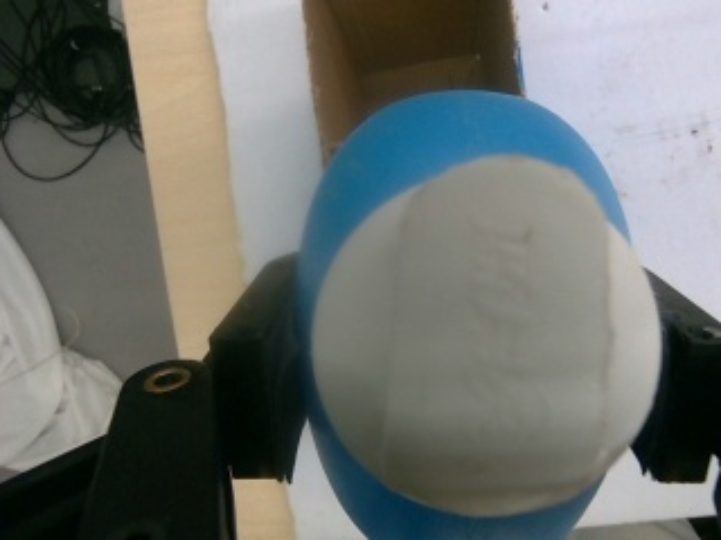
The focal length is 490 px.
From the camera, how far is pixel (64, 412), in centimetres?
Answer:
Close to 119.1 centimetres.
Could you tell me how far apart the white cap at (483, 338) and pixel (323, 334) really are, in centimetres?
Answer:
It comes to 2.3 centimetres.
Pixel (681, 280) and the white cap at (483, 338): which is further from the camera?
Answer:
Pixel (681, 280), by depth.
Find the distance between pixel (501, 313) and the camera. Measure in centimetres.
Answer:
I'd estimate 6.4 centimetres.
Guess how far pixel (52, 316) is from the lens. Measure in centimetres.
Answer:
Maybe 124.0 centimetres.
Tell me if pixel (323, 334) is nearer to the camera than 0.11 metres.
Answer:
Yep
